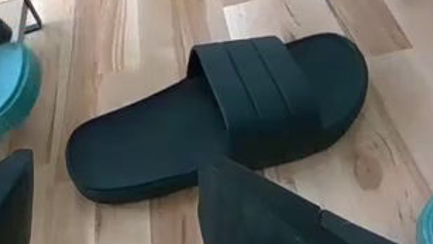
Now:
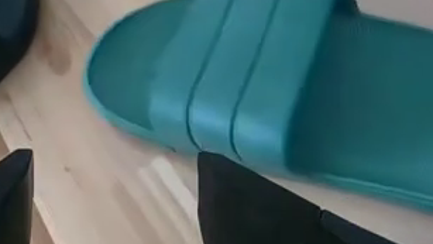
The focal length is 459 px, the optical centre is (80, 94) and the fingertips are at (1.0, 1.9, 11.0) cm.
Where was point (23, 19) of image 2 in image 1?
[346, 116]
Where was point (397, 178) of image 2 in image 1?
out of view
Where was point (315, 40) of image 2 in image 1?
out of view
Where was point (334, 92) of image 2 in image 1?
out of view
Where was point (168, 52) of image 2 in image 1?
out of view
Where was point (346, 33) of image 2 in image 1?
out of view
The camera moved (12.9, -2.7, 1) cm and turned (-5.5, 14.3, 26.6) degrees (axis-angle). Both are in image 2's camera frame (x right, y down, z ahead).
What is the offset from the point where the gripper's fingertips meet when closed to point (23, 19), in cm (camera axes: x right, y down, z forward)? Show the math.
Same point in image 1: (346, 116)
Lens distortion: small
With the camera's turn undone = (346, 116) rotated by (5.5, -14.3, -26.6) degrees = (190, -13)
Parallax in x = 190 - 23 = 167 px
Pixels from centre = 190 - 80 = 110 px
Depth = (focal length × move right - pixels from centre × move ahead) / parallax = (459 × 12.9 - 110 × 1) / 167 = (5921.1 - 110) / 167 = 5811.1 / 167 = 34.8 cm
Right of the camera = (x - centre x) × depth / focal length = (23 - 80) × 34.8 / 459 = -4.3 cm
Down from the camera = (y - centre y) × depth / focal length = (19 - 94) × 34.8 / 459 = -5.7 cm
Offset = (right, down, depth) - fingertips = (-4.3, -5.7, 34.8) - (1.0, 1.9, 11.0) = (-5.3, -7.6, 23.8) cm
If I closed now, would that point be between the fingertips? no
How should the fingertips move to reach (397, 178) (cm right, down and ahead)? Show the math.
Same point in image 1: out of view, so can't triangulate
Depth ≈ 21.1 cm
Right of the camera = (x - centre x) × depth / focal length = (397 - 80) × 21.1 / 459 = 14.6 cm
Down from the camera = (y - centre y) × depth / focal length = (178 - 94) × 21.1 / 459 = 3.9 cm
Offset = (right, down, depth) - fingertips = (14.6, 3.9, 21.1) - (1.0, 1.9, 11.0) = (13.6, 2.0, 10.1) cm
If I closed now, would that point be between the fingertips? no
